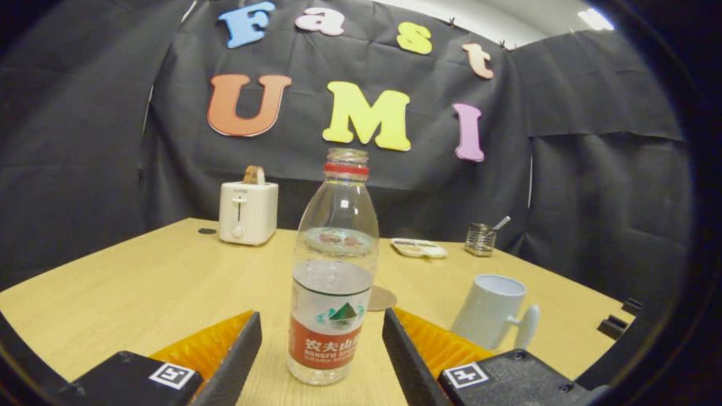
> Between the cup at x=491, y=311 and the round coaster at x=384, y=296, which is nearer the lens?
cup
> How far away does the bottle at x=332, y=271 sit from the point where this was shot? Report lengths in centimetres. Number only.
15.1
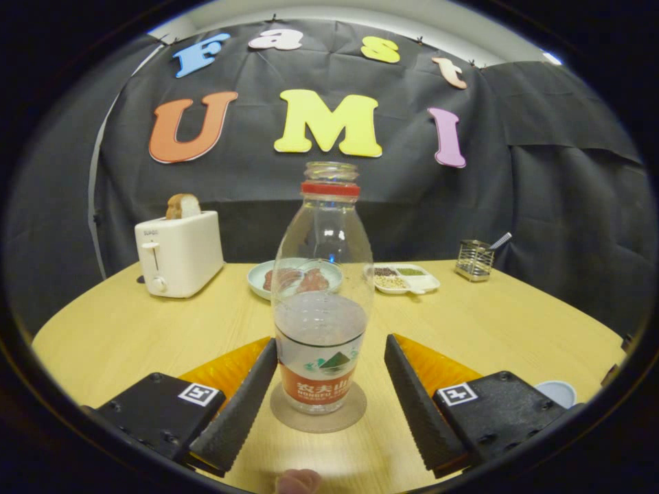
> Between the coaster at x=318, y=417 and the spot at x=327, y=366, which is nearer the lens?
spot at x=327, y=366
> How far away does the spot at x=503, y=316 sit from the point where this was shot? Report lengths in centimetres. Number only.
31.7
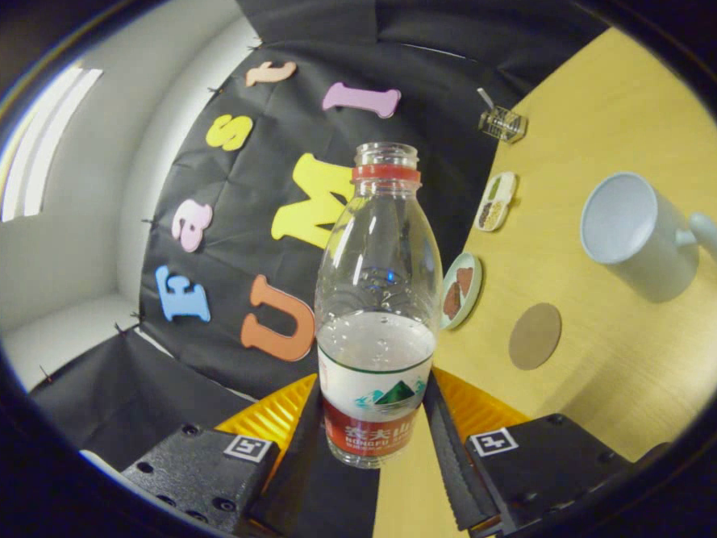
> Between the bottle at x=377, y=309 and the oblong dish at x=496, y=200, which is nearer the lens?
bottle
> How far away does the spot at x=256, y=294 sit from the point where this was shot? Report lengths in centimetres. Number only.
89.8
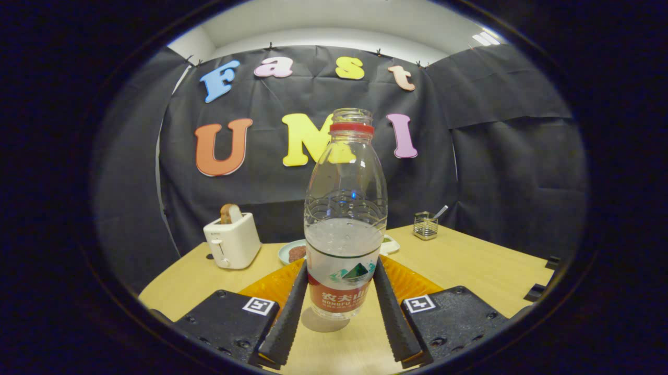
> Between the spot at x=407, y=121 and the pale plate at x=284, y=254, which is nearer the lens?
pale plate at x=284, y=254
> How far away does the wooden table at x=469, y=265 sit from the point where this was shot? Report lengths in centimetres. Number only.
34.8
